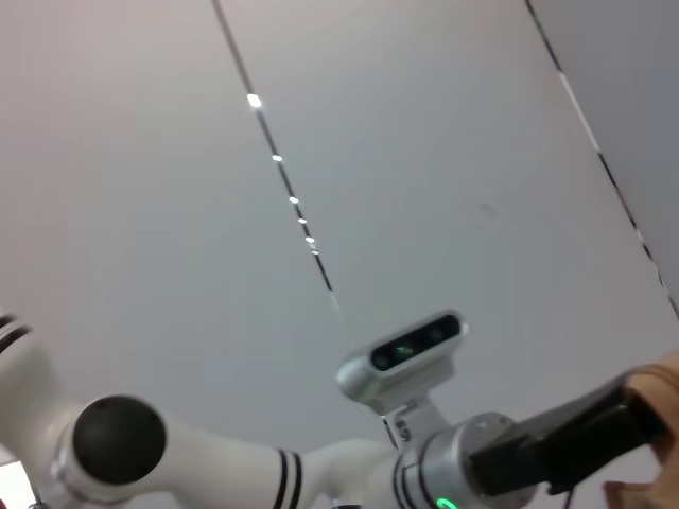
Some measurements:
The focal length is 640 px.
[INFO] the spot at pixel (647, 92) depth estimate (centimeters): 76.7
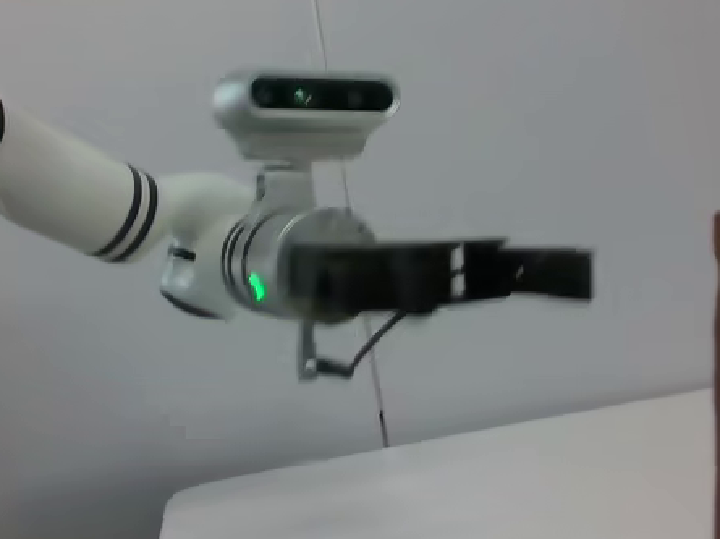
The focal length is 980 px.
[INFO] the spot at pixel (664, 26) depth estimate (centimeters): 86.3
